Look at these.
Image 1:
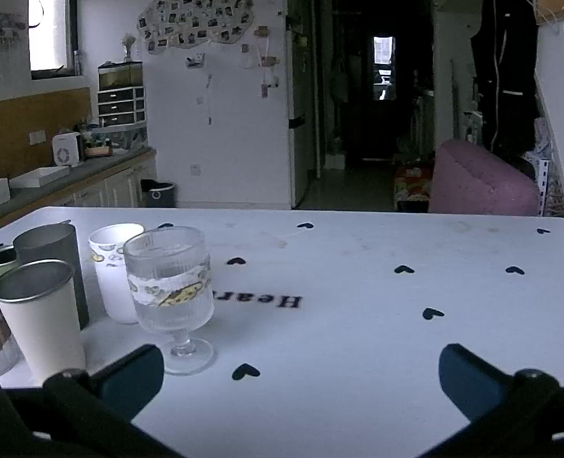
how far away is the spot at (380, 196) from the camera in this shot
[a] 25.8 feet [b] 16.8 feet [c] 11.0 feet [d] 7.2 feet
[c]

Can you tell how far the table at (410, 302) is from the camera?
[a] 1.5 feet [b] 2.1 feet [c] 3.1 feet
[a]

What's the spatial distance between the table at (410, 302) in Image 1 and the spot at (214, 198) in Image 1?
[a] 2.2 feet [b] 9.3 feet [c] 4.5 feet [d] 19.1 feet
[b]

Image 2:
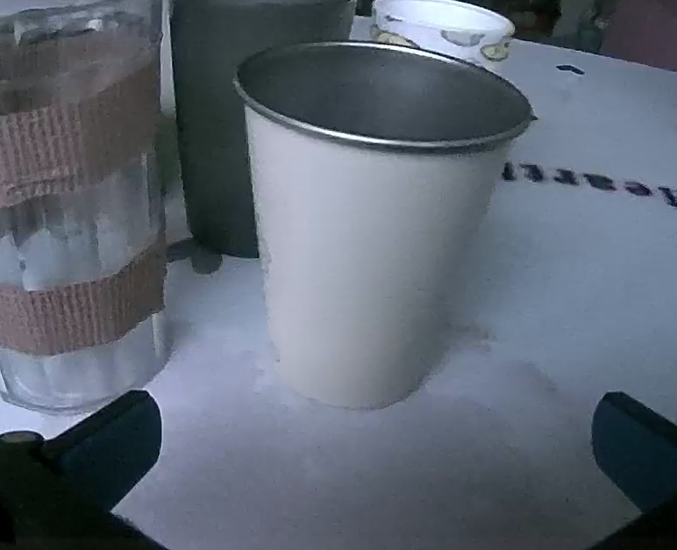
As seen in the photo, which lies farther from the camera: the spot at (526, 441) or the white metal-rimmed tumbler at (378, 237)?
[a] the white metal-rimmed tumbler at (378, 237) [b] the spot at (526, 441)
[b]

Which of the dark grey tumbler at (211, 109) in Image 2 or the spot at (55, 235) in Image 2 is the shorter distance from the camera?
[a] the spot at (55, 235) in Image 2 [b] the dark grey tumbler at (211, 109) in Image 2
[a]

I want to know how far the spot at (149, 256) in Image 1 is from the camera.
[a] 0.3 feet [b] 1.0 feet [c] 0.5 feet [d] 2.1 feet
[b]

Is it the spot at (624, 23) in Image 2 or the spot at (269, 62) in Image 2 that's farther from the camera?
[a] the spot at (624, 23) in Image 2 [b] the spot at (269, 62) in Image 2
[a]

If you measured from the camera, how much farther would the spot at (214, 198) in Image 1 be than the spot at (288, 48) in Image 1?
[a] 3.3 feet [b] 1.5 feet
[b]

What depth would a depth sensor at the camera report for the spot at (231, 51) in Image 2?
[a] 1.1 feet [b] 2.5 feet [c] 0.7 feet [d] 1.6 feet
[c]

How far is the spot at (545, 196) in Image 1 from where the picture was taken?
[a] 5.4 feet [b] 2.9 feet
[b]

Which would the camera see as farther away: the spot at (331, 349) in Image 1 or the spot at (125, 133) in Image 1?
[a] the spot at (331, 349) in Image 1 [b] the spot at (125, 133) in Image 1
[b]

